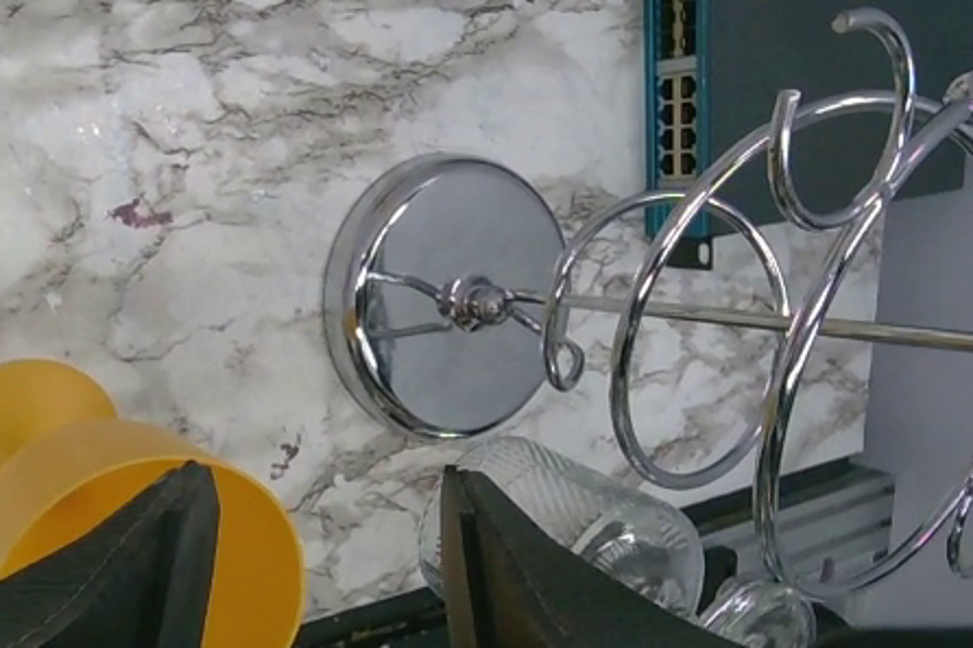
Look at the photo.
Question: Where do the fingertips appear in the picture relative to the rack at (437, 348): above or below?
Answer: The fingertips appear below the rack at (437, 348) in the picture.

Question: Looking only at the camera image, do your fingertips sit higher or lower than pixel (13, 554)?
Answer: In the camera image, the fingertips appear higher than pixel (13, 554).

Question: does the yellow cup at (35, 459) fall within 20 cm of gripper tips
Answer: Yep

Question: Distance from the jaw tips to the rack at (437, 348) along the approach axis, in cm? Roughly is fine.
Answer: Approximately 21 cm.

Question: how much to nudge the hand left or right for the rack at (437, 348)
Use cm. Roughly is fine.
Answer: 4 cm right to line up with the rack at (437, 348).

